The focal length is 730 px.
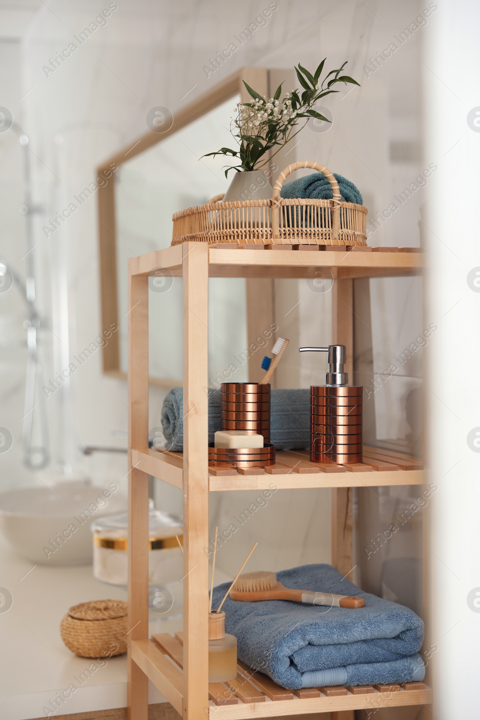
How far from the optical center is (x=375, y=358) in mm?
1206

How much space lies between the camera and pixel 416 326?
3.52 feet

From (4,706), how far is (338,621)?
621mm

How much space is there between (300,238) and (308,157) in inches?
21.9

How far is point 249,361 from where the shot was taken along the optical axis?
5.42ft

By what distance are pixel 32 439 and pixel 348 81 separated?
4.15 feet

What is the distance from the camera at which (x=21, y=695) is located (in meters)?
1.23

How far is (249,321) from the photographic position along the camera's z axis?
168cm

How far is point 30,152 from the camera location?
6.09 ft

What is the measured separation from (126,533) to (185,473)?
0.76m

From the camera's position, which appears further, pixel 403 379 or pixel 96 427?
pixel 96 427

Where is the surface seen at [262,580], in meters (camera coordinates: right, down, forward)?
(0.04, 0.35, 1.15)

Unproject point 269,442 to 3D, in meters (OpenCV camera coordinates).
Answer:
(0.04, 0.12, 1.05)

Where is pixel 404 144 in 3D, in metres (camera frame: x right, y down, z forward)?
(0.25, -0.33, 1.11)

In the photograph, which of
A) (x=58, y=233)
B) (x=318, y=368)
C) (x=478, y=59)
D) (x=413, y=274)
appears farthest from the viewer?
(x=58, y=233)

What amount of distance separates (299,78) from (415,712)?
0.94m

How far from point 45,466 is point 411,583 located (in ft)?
3.63

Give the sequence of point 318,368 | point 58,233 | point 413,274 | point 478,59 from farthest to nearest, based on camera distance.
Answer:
1. point 58,233
2. point 318,368
3. point 413,274
4. point 478,59

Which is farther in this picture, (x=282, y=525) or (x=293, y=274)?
(x=282, y=525)

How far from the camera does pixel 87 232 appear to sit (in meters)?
1.92

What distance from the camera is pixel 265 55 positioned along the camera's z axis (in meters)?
1.57

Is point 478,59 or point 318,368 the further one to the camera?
point 318,368

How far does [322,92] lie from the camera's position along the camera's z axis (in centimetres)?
129
